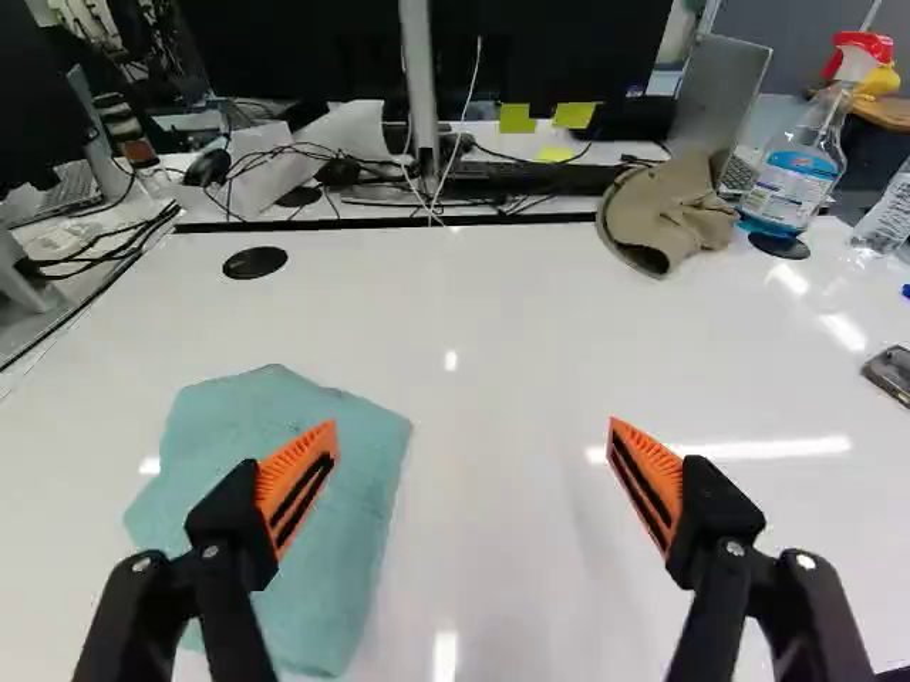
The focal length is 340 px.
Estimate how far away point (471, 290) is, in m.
0.462
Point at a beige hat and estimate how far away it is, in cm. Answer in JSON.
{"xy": [661, 213], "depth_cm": 54.9}
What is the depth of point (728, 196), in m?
0.623
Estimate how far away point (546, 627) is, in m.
0.214
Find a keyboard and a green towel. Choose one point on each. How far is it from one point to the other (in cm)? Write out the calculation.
Keyboard: at (472, 178), depth ≈ 62.7 cm
Green towel: at (229, 419), depth ≈ 29.4 cm
Gap in the image plane ≈ 44.1 cm
Depth gap = 62.7 − 29.4 = 33.3 cm
Straight-line distance = √(gap in the image plane² + depth gap²) = √(44.1² + 33.3²) = 55.3 cm
